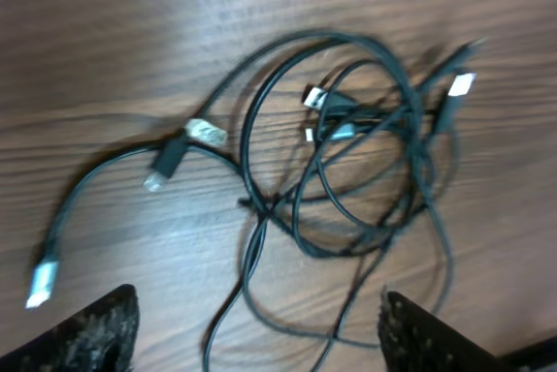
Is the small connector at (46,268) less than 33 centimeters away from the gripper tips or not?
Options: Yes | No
Yes
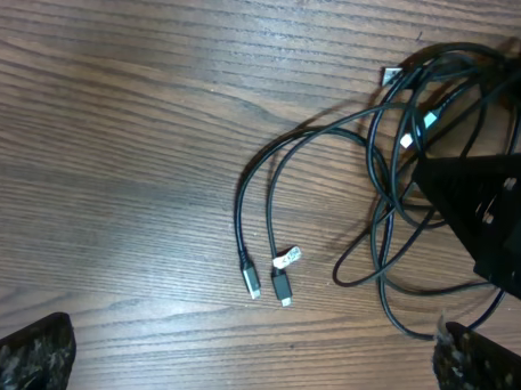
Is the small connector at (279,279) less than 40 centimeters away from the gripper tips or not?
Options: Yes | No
Yes
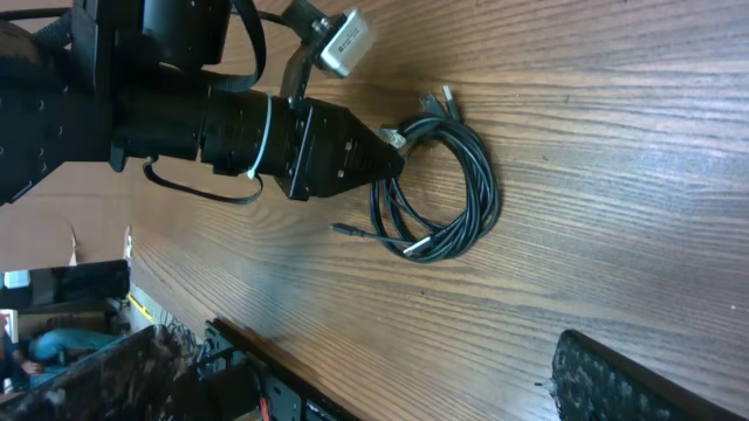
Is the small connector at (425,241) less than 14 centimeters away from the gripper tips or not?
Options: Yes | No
No
